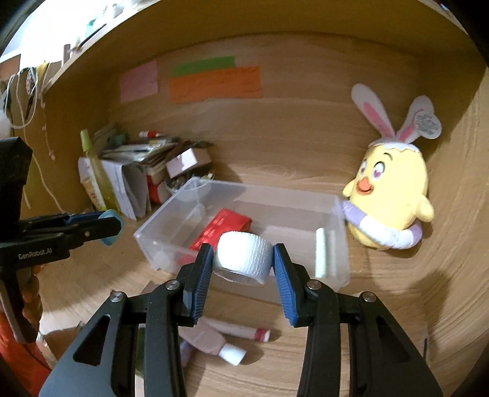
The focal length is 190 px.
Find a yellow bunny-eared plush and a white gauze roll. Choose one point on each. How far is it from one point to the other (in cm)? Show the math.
Yellow bunny-eared plush: pixel (389, 186), depth ≈ 20.0 cm
White gauze roll: pixel (243, 256), depth ≈ 10.3 cm
Offset in the image plane ≈ 21.0 cm
Depth offset = 20.0 - 10.3 = 9.7 cm
Straight-line distance = √(offset in the image plane² + depth offset²) = √(21.0² + 9.7²) = 23.1 cm
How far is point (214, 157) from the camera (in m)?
0.420
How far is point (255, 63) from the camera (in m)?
0.283
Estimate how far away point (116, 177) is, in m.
0.317
